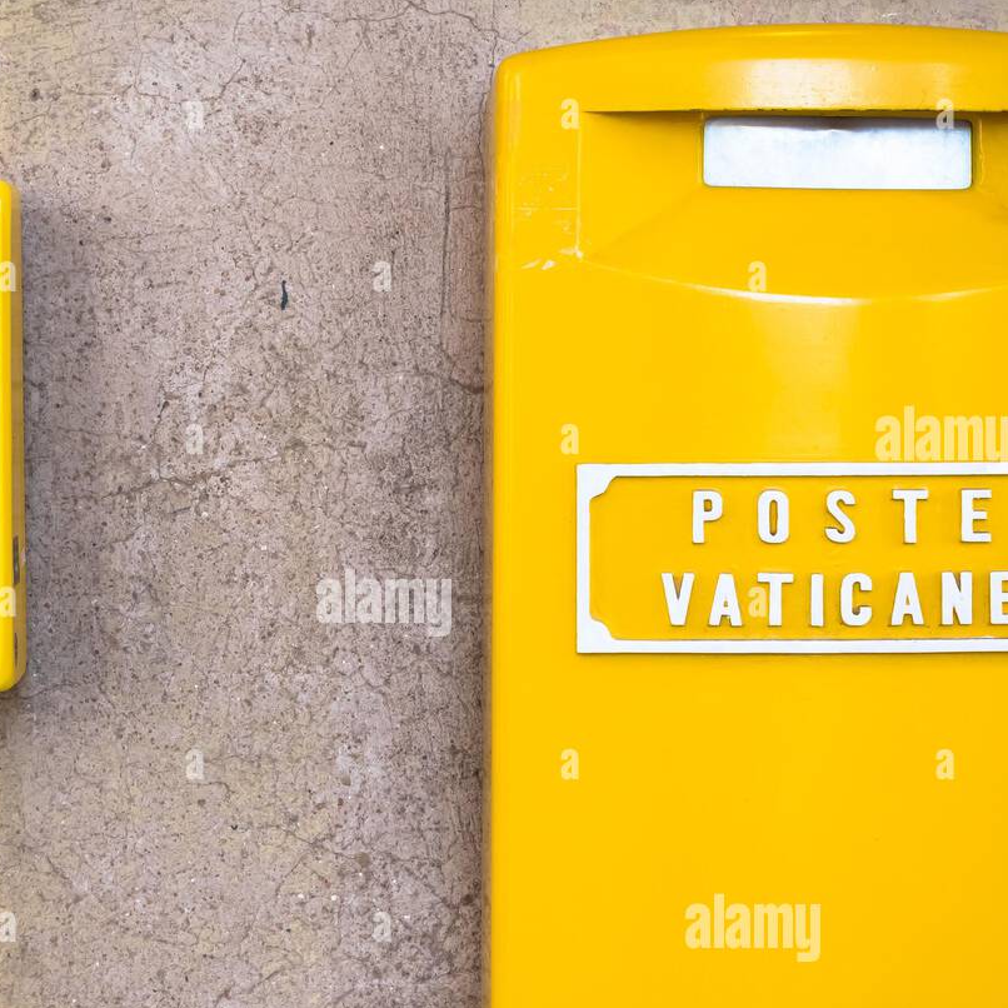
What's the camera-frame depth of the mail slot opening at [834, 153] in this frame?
That's 1130 millimeters.
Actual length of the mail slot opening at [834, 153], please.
About 189 millimeters, I think.
